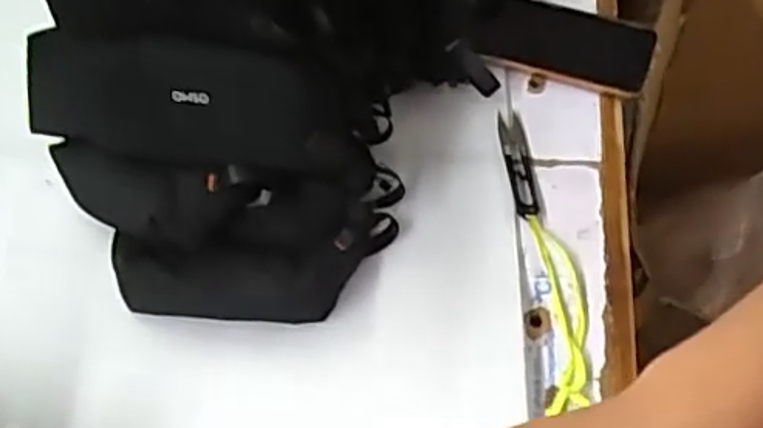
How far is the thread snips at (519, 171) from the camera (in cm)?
69.5
